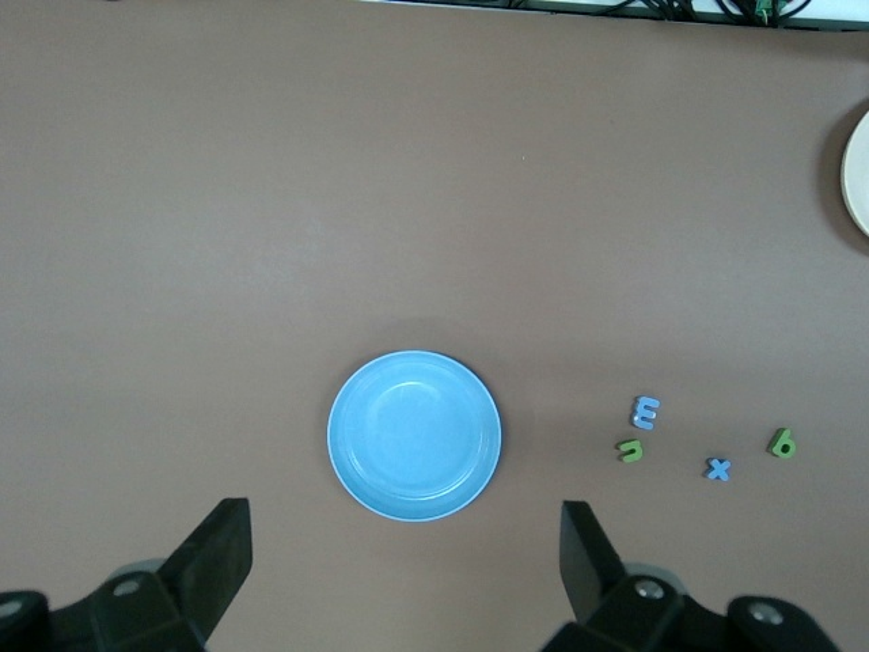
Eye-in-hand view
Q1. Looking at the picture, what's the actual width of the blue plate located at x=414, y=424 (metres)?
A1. It's about 0.199 metres across.

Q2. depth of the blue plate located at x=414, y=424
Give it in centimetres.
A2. About 62.3 centimetres.

